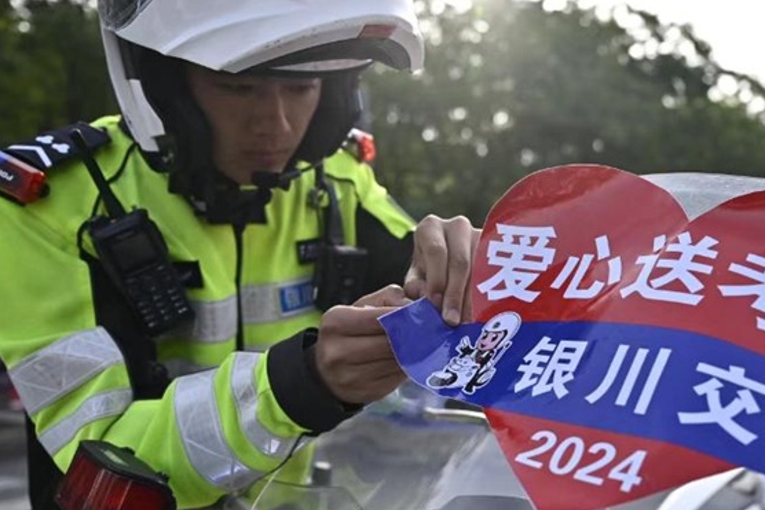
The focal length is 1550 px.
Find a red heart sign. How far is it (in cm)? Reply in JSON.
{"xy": [709, 289], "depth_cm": 108.0}
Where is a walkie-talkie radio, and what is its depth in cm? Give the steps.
Pixel: (136, 257)
Edge pixels: (70, 136), (172, 326)
Span in pixels = sqrt((172 - 70)^2 + (326 - 136)^2) = 216 px
Physical span ≈ 20.8 cm
Depth = focal length * physical span / span in pixels = 1550 * 20.8 / 216 = 149.3 cm
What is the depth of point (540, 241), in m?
1.187
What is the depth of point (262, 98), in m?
1.586
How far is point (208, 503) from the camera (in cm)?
138.5
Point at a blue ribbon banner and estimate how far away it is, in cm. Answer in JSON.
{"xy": [703, 411], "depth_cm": 99.7}
